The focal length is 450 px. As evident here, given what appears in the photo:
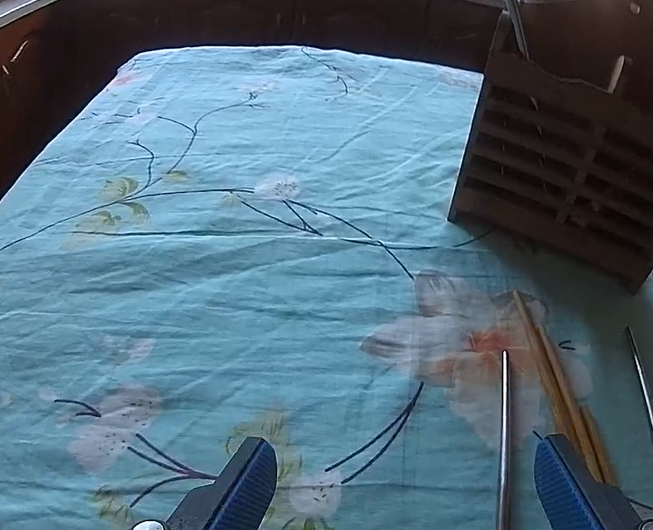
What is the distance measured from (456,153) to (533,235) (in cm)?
12.0

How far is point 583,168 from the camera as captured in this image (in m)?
0.23

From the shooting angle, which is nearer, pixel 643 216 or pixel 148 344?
pixel 148 344

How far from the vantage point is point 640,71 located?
218mm

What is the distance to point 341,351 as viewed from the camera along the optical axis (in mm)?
203

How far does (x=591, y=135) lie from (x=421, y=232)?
11.7 cm

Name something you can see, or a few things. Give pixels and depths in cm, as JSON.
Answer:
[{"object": "upright slatted wooden holder", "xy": [584, 165], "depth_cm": 22.5}]

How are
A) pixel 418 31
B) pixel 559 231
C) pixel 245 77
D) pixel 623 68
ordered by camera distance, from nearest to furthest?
1. pixel 623 68
2. pixel 559 231
3. pixel 245 77
4. pixel 418 31

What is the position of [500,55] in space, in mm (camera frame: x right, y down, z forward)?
(87, -115, 213)

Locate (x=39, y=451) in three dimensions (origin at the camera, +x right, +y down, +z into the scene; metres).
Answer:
(-0.125, 0.071, 0.152)

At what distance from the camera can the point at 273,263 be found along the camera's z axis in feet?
0.80

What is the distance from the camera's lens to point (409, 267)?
248mm

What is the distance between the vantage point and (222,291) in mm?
225

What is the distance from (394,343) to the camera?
0.684ft

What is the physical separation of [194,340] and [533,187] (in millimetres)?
206

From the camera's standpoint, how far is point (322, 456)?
0.538 feet

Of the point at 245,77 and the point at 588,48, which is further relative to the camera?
the point at 245,77

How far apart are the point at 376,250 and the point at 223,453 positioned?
14.2 centimetres
